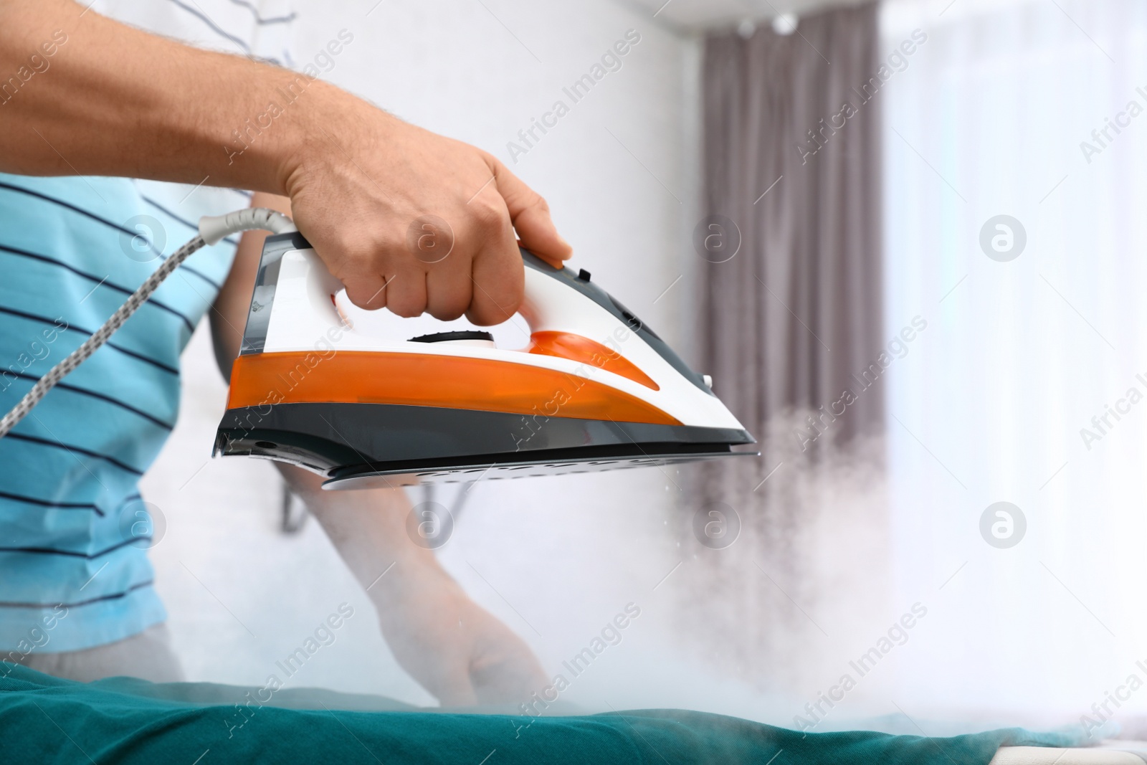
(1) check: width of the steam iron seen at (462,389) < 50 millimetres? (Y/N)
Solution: N
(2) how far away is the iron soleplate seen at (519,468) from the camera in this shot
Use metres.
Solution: Close to 0.536 metres.
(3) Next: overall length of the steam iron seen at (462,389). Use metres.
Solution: I make the steam iron seen at (462,389) about 0.261 metres.
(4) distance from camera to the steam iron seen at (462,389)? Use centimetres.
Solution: 53.1 centimetres from the camera.
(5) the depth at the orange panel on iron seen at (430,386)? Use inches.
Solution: Around 20.9 inches.
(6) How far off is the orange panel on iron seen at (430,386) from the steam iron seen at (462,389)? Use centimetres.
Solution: I'd say 1.6 centimetres.
